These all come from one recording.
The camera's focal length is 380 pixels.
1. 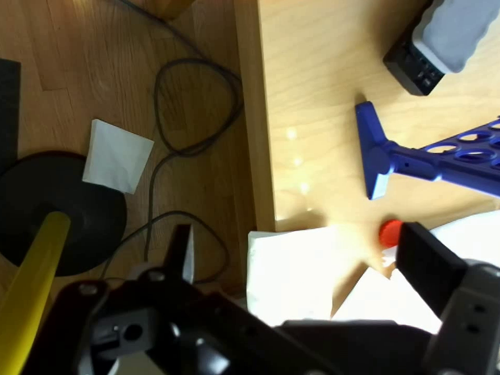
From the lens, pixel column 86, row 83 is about 91.2 centimetres away.
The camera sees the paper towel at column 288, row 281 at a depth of 39.3 centimetres.
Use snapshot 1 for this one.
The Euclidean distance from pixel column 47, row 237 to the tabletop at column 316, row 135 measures 67.5 centimetres.
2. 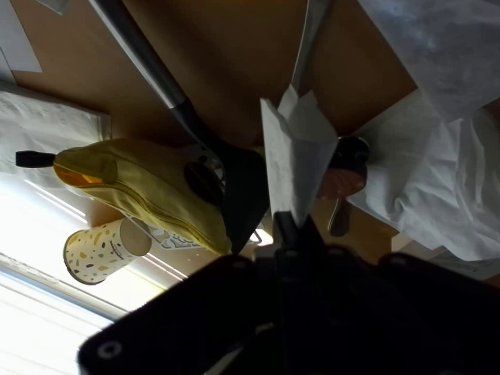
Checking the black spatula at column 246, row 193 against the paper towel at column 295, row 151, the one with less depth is the paper towel.
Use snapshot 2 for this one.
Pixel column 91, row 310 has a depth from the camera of 76.1 centimetres.
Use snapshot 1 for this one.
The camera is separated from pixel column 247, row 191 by 111.4 centimetres.
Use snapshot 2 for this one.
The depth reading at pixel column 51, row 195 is 58.0 centimetres.
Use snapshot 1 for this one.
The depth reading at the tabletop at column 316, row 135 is 36.0 centimetres.
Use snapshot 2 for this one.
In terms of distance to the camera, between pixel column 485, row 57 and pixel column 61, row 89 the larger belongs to pixel column 61, row 89.
